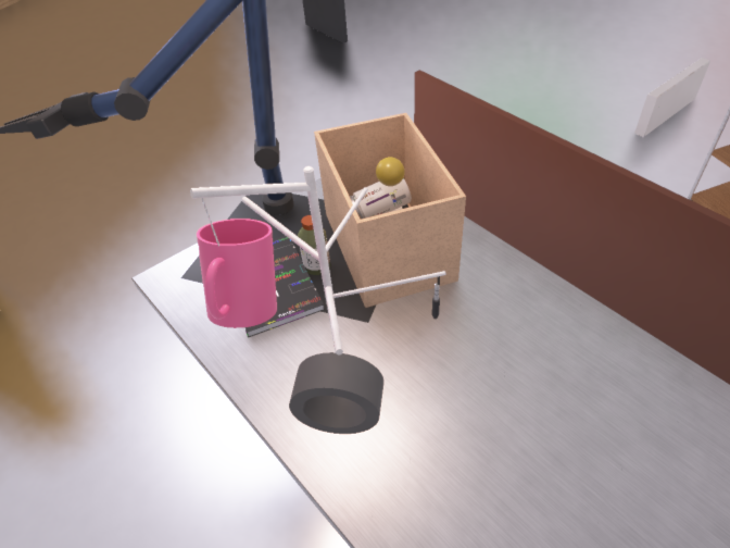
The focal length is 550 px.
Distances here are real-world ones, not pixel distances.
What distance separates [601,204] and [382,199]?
0.480 m

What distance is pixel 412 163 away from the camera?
1.184 metres

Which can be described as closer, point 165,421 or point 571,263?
point 571,263

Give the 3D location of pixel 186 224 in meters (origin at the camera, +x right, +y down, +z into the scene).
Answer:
(-0.713, -0.199, 2.259)

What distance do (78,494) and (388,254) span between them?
3.743 ft

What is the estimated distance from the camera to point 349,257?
1112 mm

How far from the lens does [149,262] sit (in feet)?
6.956

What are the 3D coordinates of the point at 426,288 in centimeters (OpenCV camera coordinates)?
(12.4, 2.9, 110.0)

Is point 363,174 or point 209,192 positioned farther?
point 363,174

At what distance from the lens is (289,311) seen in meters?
1.068

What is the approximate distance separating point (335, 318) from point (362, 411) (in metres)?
0.120

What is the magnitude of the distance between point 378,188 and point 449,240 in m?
0.189

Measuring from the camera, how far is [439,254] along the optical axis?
41.02 inches

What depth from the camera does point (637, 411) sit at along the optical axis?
88.9cm

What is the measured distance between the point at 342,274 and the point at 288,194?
0.874ft

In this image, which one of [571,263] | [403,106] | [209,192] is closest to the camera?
[209,192]

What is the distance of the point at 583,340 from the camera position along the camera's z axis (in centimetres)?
99.4

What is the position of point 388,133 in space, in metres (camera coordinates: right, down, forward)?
(0.050, -0.300, 1.170)

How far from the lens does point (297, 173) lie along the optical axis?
96.70 inches

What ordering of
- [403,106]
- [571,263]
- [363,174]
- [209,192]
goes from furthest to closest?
[403,106] > [571,263] > [363,174] > [209,192]

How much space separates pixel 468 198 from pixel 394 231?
606 mm

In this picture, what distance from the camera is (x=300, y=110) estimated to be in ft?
9.269
